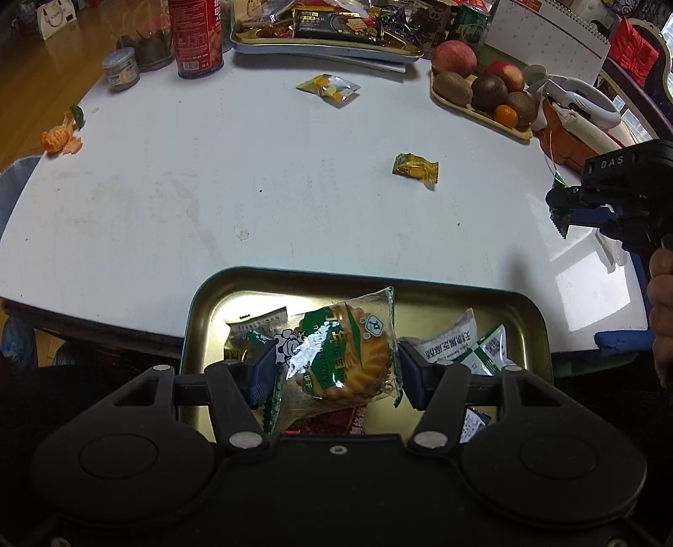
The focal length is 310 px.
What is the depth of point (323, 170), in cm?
31.8
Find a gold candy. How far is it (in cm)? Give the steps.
Location: (415, 168)
Edge pixels: (394, 160), (438, 176)
Apparent span = sqrt((438 - 394)^2 + (176 - 160)^2) = 47 px
True span ≈ 5.2 cm
Depth = focal length * true span / apparent span = 310 * 5.2 / 47 = 34.3 cm
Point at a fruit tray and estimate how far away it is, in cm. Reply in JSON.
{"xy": [483, 118], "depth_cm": 40.0}
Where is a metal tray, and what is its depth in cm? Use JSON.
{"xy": [534, 333], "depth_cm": 25.6}
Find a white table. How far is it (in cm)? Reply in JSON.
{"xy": [210, 190], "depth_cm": 28.9}
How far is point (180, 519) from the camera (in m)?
0.04
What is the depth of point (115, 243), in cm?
25.0
